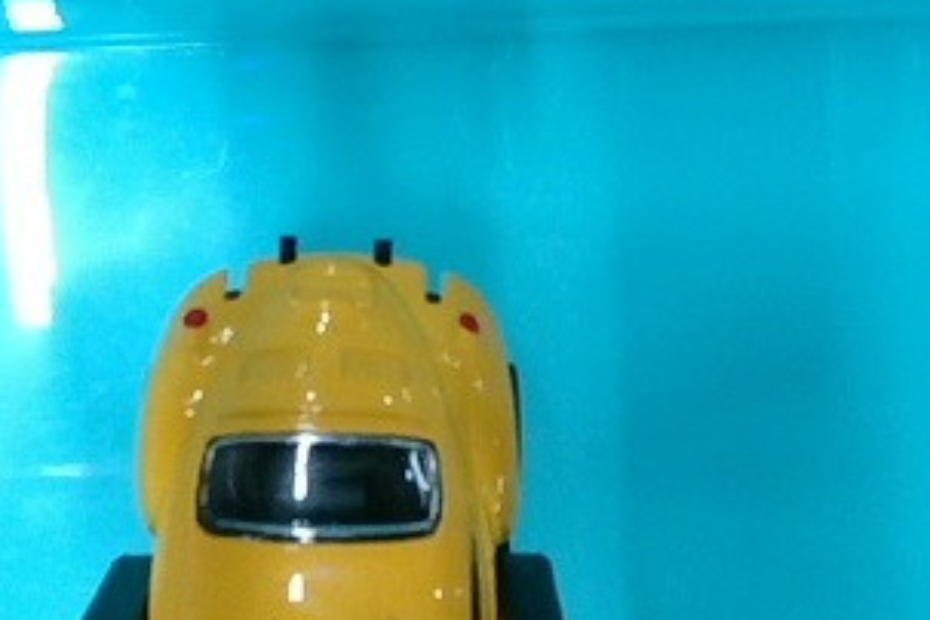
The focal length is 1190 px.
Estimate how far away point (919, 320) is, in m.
0.243
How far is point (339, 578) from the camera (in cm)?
12.9
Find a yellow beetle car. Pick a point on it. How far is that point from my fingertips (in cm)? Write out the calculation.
Where the fingertips would meet: at (327, 619), depth ≈ 16.4 cm
Yellow beetle car: at (320, 590), depth ≈ 12.9 cm
Forward = object depth - fingertip depth = 12.9 - 16.4 = -3.5 cm
Right of the fingertips ≈ 0.2 cm
Down from the fingertips ≈ -1.7 cm
Straight-line distance = √(forward² + right² + down²) = √((-3.5)² + 0.2² + (-1.7)²) = 3.9 cm
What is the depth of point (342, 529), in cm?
13.0
